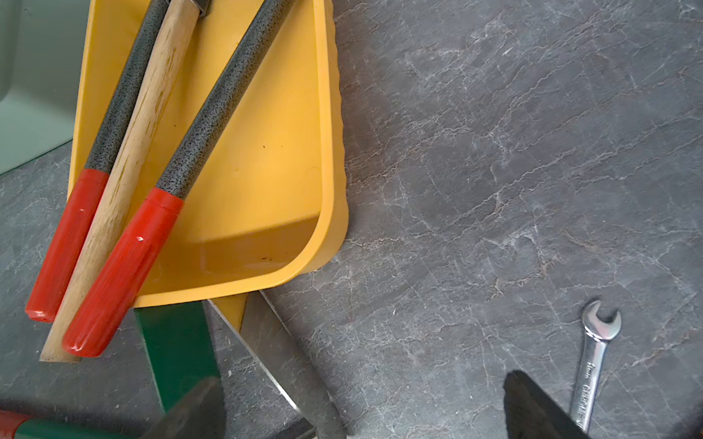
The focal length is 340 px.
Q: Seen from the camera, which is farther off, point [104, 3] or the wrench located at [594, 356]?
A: Point [104, 3].
